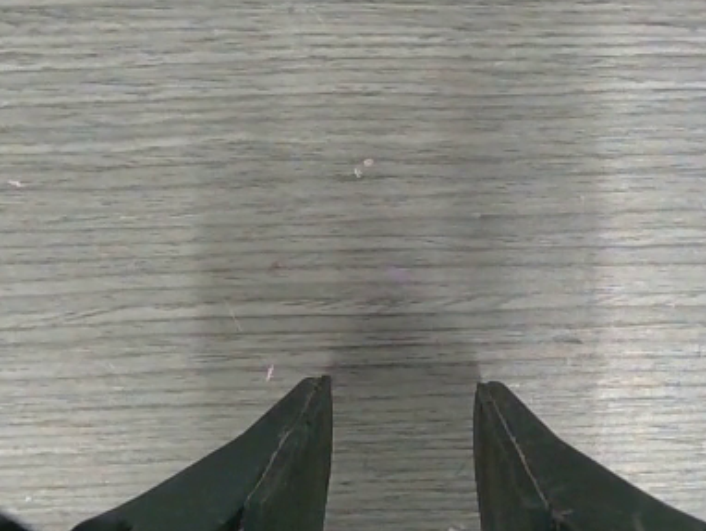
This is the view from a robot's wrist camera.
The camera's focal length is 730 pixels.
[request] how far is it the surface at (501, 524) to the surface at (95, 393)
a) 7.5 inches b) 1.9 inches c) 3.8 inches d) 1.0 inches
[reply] c
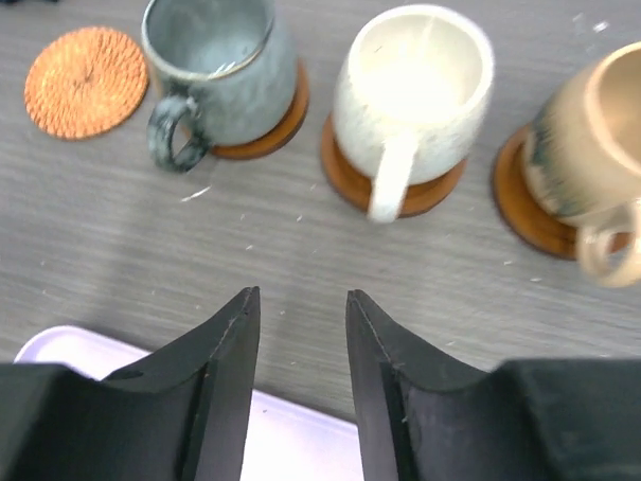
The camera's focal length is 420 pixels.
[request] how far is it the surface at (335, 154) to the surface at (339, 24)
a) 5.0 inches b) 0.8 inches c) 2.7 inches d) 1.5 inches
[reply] a
